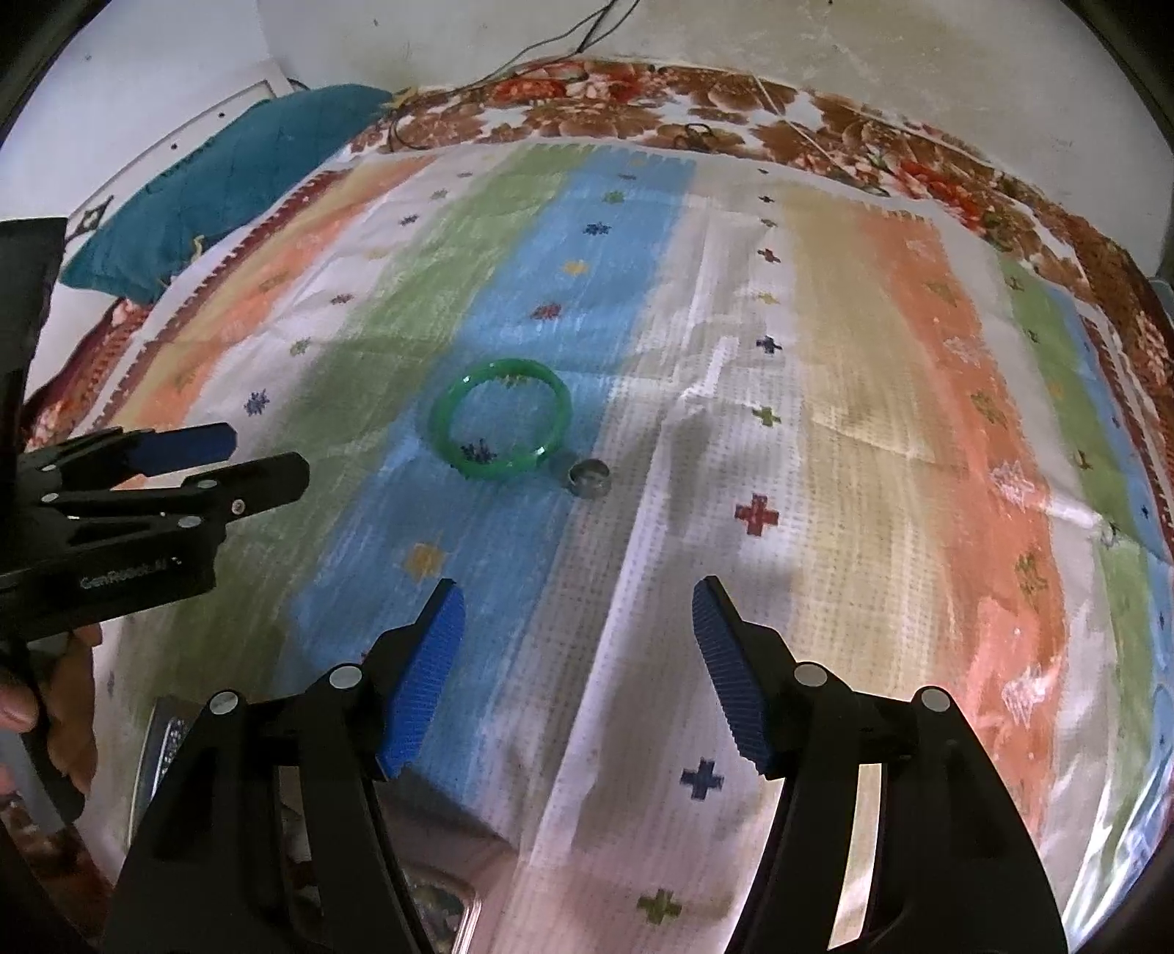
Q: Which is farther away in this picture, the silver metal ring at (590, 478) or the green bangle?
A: green bangle
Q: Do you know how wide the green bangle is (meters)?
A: 0.075
